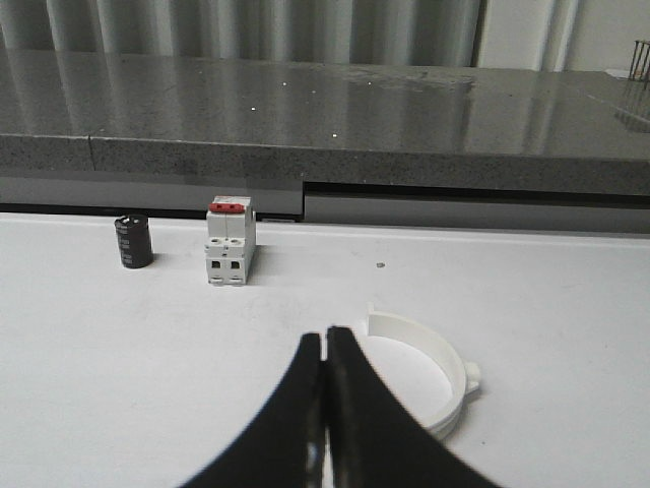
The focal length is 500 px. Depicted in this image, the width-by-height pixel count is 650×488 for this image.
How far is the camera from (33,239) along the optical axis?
54.0cm

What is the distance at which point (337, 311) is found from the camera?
442 millimetres

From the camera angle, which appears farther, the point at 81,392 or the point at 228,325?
the point at 228,325

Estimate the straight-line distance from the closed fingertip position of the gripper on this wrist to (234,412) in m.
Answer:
0.245

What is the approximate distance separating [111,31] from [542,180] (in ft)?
2.929

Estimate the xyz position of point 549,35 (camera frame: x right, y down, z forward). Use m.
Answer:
(0.466, -0.402, 1.031)

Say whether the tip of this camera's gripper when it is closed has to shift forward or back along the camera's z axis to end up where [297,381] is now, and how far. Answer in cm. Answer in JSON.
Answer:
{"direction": "back", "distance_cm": 2.8}

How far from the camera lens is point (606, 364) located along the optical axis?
0.393 metres

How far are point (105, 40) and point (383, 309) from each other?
2.940ft

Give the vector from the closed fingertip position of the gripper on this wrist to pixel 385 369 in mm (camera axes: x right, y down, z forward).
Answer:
(45, 72, 262)

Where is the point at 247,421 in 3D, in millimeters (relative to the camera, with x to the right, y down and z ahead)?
(-49, 124, 330)

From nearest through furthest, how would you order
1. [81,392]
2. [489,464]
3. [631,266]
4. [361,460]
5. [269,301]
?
[361,460] < [489,464] < [81,392] < [269,301] < [631,266]

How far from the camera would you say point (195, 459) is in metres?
0.303

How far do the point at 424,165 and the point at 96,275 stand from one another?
0.350 m

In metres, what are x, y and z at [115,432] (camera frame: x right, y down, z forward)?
(-0.131, 0.127, 0.319)

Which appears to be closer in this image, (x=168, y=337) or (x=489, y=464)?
(x=489, y=464)

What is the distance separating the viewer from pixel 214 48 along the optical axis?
3.420 feet

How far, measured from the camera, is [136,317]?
16.73 inches

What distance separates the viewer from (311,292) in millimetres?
468

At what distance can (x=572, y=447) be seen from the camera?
320mm

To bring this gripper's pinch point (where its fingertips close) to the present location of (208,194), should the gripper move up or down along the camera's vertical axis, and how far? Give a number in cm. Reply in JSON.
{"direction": "up", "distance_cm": 7.5}

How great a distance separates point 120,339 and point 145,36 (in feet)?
2.742

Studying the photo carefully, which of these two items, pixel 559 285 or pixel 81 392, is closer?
pixel 81 392

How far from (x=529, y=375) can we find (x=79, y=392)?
324 mm

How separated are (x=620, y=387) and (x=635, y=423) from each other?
35mm

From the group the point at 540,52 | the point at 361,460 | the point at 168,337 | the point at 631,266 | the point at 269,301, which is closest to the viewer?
the point at 361,460

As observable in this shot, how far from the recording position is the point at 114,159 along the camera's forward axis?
549mm
